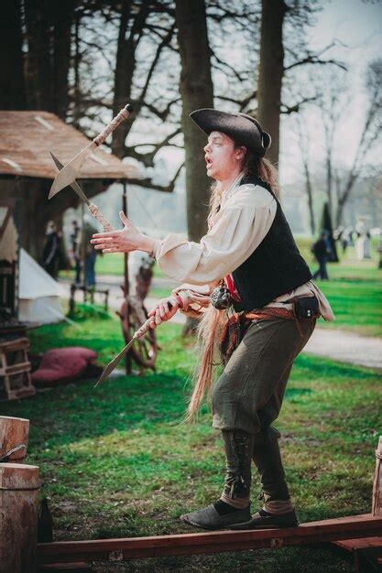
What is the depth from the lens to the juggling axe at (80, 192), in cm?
316.6
